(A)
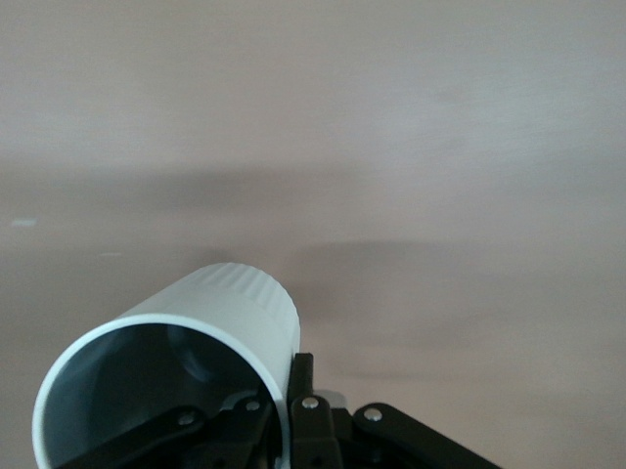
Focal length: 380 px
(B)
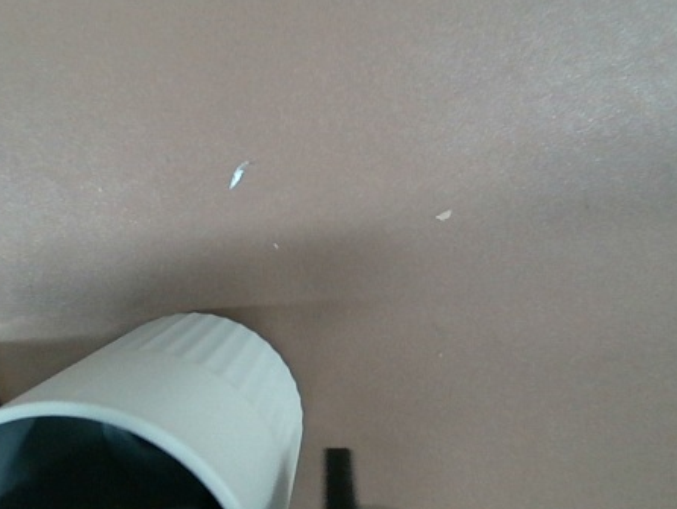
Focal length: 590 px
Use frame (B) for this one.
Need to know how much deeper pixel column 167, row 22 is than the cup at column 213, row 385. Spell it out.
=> Four centimetres.
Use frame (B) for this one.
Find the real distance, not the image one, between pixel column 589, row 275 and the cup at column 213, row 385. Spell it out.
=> Twelve centimetres.
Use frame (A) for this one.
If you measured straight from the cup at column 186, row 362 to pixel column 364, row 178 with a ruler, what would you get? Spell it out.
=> Sixteen centimetres.
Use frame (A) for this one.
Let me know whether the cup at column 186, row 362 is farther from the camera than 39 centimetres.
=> No.
